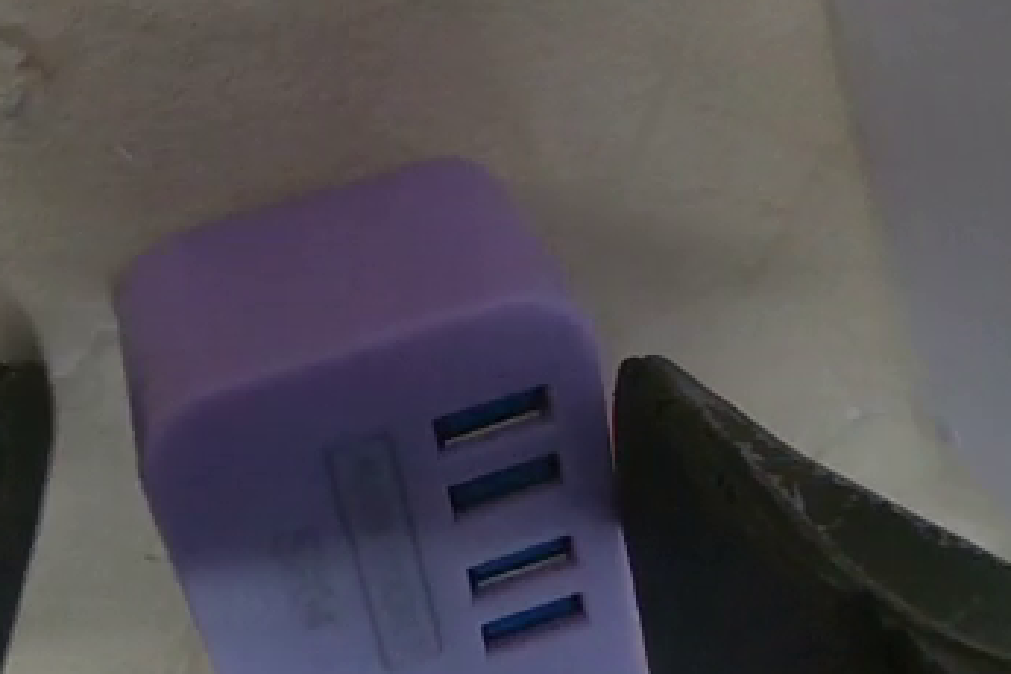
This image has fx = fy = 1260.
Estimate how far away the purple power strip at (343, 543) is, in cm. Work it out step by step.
Actual size: about 4.7 cm
Opposite edges: (177, 569), (614, 502)
Apparent size = sqrt((614 - 177)^2 + (569 - 502)^2) = 442 px
Distance = focal length * actual size / apparent size = 1260 * 4.7 / 442 = 13.4 cm
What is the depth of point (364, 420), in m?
0.125
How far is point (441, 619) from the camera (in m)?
0.138
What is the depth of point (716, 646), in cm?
10.3
